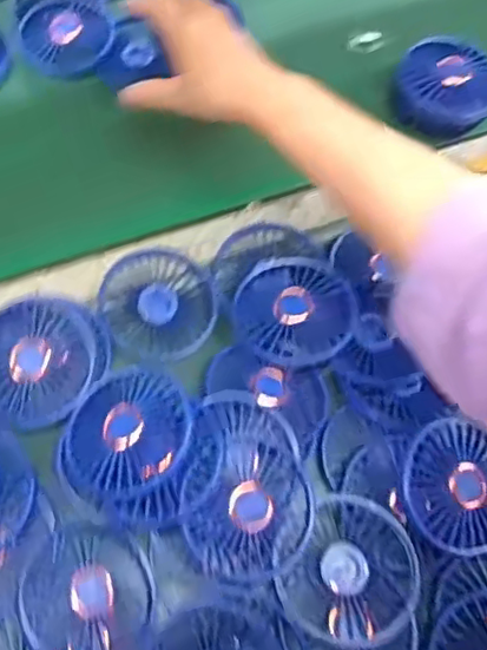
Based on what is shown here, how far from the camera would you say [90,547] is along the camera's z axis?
440 mm

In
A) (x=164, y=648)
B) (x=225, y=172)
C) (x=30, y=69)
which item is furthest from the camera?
(x=225, y=172)

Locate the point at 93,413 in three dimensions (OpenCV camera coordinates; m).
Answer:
(-0.101, 0.059, 0.452)

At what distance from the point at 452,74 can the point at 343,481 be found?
0.36m

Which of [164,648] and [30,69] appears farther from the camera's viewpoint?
[30,69]

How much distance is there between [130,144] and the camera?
2.379 feet

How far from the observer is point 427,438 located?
1.582 ft

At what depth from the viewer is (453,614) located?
0.46m

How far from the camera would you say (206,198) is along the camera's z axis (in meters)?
0.74

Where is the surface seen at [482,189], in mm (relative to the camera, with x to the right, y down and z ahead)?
(132, -77, 417)

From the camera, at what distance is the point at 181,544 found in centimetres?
43.7

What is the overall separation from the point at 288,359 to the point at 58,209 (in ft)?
1.16

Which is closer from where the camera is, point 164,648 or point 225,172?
point 164,648

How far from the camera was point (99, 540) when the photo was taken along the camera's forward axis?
443mm

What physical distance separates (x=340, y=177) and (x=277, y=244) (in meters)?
0.11

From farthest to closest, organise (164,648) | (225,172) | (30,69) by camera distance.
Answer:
1. (225,172)
2. (30,69)
3. (164,648)

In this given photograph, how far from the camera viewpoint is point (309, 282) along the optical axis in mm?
529

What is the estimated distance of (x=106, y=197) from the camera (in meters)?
0.74

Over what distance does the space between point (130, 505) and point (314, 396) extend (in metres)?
0.16

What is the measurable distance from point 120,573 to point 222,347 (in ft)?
0.57

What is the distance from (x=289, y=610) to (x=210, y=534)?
0.225 feet

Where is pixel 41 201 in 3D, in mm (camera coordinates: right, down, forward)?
(-217, -133, 713)

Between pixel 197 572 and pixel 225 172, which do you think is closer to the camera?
pixel 197 572
